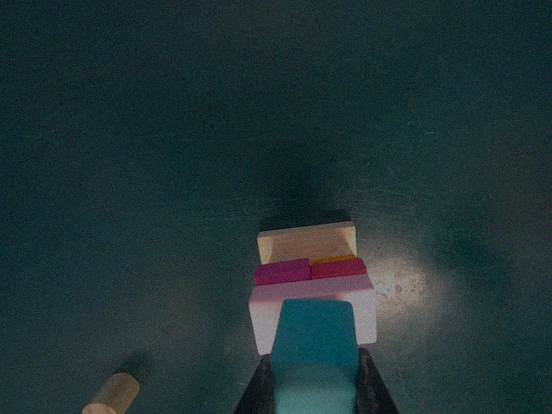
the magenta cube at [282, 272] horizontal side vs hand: Left
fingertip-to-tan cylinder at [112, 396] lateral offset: 17.4cm left
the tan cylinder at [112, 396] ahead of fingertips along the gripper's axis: 6.6cm
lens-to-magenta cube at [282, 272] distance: 12.8cm
